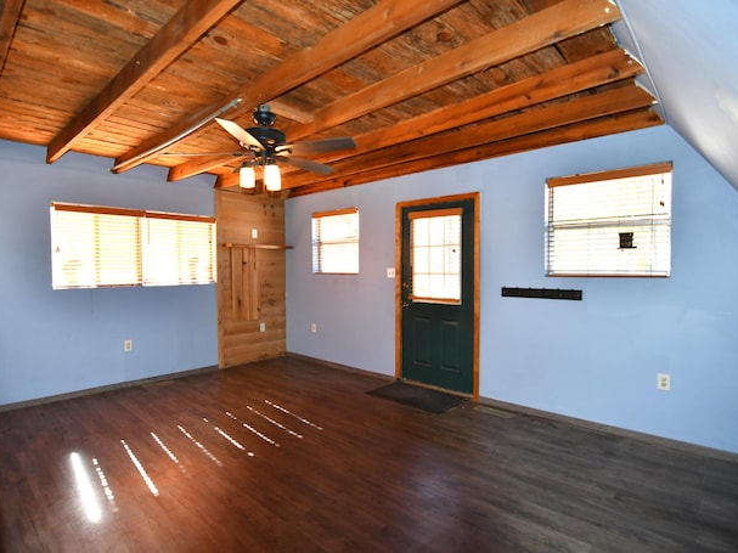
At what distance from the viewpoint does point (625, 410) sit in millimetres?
3188

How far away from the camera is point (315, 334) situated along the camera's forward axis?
5763 millimetres

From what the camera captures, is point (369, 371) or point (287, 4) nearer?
point (287, 4)

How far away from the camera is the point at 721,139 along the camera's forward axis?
1.91 m

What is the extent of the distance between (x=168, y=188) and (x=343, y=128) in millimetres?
2653

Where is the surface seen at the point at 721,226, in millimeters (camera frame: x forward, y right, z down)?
(2784, 2522, -357)

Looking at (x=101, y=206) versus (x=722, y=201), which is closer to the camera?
(x=722, y=201)

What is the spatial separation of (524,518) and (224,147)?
162 inches

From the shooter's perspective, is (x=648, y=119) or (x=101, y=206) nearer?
(x=648, y=119)

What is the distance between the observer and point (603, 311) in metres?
3.28

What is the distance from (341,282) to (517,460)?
3202 millimetres

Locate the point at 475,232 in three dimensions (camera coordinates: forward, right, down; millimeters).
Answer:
(4043, 1105, -452)

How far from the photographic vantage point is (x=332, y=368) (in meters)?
5.38

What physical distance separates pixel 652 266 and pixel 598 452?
4.89ft

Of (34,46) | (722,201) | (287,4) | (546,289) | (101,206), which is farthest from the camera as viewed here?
(101,206)

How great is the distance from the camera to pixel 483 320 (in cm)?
402

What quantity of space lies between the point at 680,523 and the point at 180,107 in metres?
4.21

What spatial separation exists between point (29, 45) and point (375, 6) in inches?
77.0

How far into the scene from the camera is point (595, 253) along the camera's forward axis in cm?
333

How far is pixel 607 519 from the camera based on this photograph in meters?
2.17

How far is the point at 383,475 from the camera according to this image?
104 inches

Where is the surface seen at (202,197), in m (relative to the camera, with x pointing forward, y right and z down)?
(5.24, -2.21, -1.05)

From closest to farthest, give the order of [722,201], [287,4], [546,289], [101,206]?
[287,4] < [722,201] < [546,289] < [101,206]
